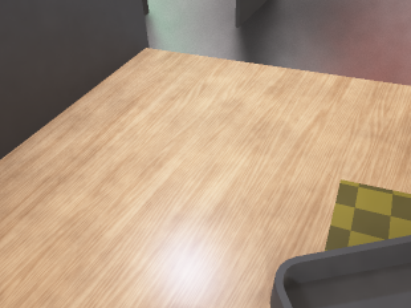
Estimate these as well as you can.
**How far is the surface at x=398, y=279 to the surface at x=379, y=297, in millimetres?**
About 30 mm, straight-line.

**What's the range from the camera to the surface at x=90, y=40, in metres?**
Approximately 0.648 m.

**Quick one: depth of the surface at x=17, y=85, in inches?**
I'd estimate 20.7 in.

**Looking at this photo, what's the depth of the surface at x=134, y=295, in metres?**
Approximately 0.340 m.

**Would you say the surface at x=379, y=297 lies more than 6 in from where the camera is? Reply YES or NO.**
YES

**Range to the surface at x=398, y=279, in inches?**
That's 13.9 in.

